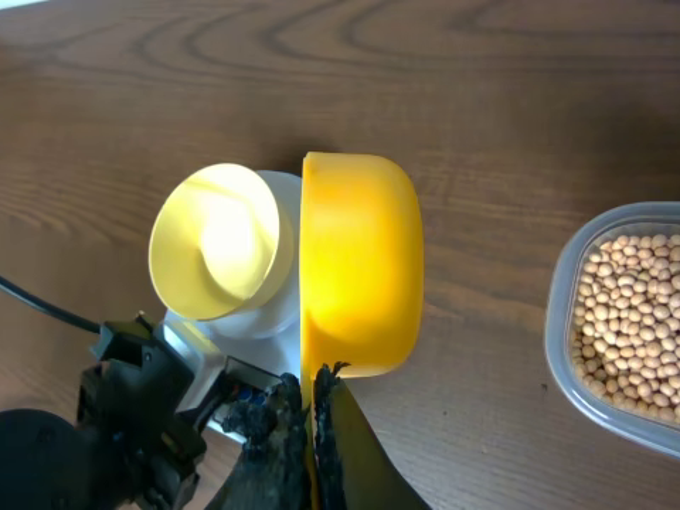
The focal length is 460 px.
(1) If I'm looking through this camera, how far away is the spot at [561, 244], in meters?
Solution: About 0.325m from the camera.
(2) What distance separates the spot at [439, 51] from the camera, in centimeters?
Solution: Roughly 39.4cm.
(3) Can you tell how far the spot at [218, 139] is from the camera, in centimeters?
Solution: 46.3cm.
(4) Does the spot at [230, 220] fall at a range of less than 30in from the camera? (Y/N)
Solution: Y
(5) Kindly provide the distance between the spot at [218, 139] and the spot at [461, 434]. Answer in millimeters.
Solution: 348mm
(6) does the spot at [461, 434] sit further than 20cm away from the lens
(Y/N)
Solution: Y
